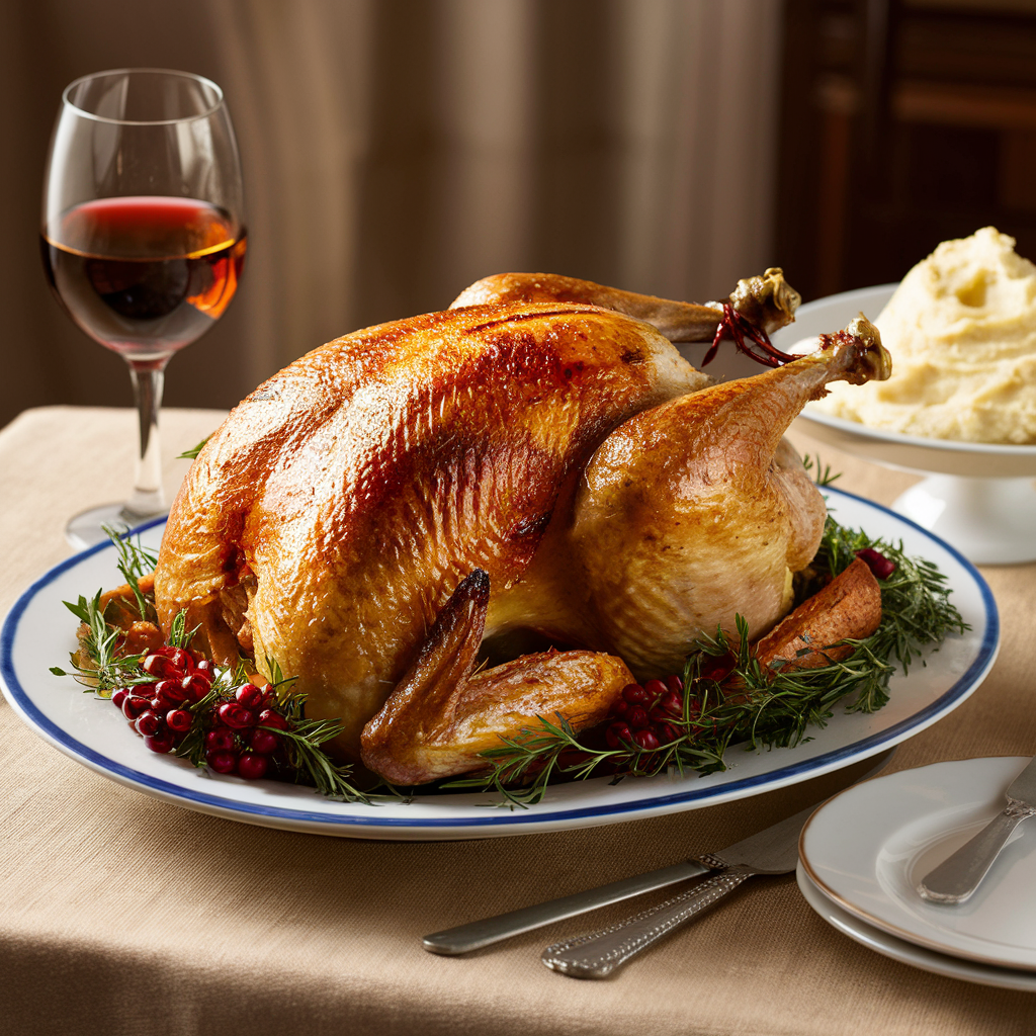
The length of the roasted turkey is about thirteen inches.
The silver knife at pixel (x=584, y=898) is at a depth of thirty-two inches.
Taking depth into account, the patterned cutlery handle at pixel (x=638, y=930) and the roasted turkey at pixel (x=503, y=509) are eight inches apart.
